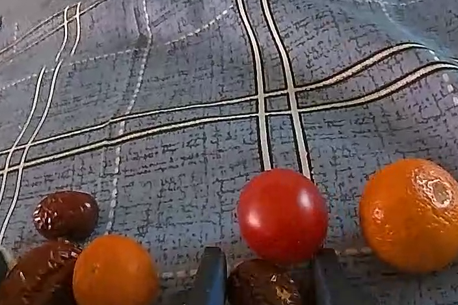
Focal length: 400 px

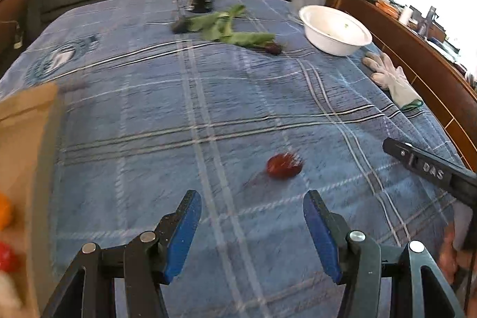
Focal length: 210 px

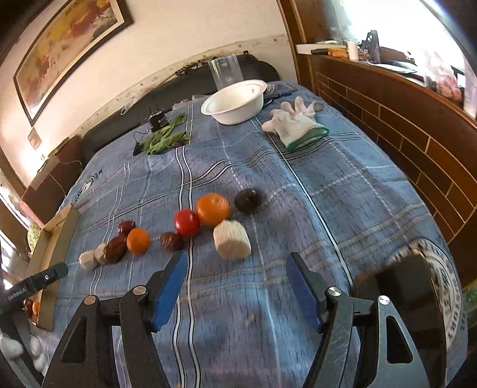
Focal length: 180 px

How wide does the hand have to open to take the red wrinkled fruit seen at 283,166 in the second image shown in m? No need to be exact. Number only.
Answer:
0.02
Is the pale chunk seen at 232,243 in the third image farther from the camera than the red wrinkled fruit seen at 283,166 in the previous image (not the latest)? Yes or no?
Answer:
no
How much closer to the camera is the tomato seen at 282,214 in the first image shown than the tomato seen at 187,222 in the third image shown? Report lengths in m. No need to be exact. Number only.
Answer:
0.07
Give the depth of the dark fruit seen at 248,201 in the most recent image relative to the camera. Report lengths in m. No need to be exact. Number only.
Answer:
0.19
